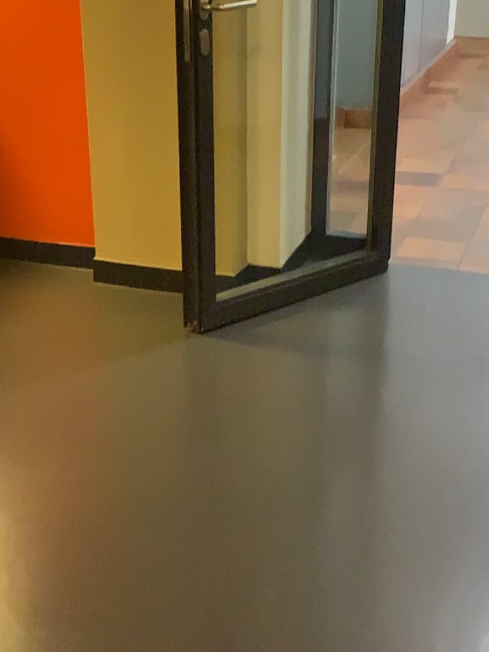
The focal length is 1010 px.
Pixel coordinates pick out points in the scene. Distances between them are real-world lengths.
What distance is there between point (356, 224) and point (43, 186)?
142cm

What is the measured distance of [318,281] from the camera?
3663 mm

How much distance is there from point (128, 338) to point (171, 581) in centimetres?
125

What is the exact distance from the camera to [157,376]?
3039mm

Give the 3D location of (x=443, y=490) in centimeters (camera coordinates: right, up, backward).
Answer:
(48, -40, -249)

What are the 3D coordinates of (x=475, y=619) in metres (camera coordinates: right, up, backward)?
(0.46, -0.58, -2.07)

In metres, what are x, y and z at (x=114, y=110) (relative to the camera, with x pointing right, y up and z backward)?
(-0.46, 0.76, -3.50)

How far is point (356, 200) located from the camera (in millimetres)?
4676

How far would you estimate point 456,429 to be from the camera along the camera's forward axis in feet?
9.05

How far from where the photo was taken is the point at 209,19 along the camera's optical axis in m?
2.99

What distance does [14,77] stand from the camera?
3.66m

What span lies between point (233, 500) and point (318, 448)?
0.33 meters

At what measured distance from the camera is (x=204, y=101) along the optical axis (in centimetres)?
304

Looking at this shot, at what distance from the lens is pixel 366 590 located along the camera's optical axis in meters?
2.14

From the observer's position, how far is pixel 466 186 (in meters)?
4.85
